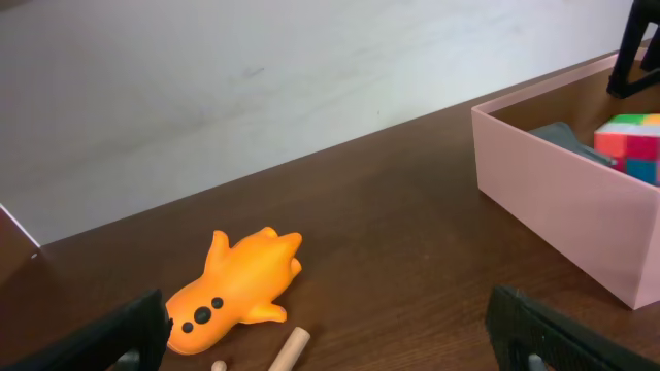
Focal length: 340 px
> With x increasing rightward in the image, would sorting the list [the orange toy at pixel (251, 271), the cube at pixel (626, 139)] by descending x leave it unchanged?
No
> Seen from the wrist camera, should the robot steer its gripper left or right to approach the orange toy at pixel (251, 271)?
Left
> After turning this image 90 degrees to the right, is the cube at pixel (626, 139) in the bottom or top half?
Bottom
